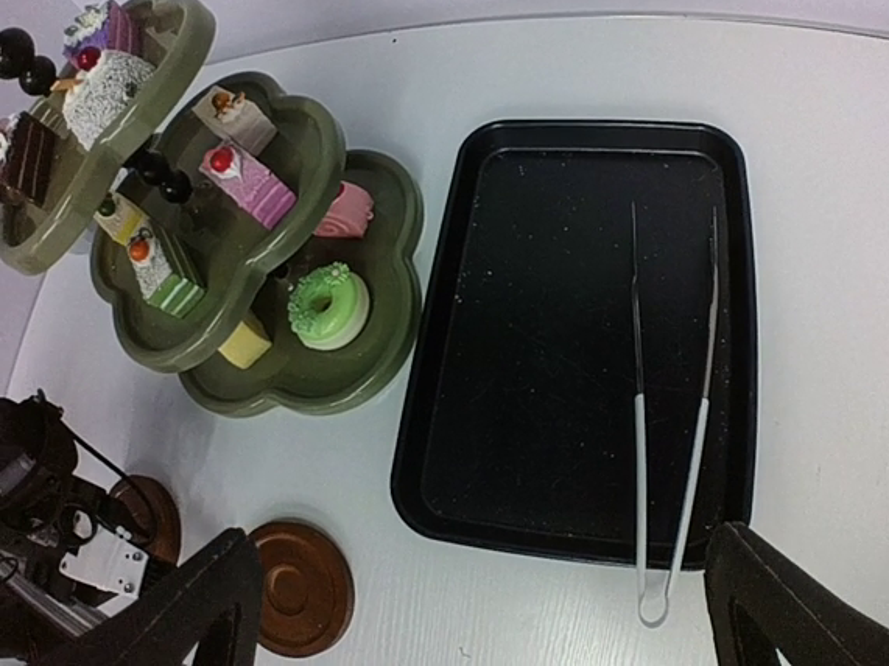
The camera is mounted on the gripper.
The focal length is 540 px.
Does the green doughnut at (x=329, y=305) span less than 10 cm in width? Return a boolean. True
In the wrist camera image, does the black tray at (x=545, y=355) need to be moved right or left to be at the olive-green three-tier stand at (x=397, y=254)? left
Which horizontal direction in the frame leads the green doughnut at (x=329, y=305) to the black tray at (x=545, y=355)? right
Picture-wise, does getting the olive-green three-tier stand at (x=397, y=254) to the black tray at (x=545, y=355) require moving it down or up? down
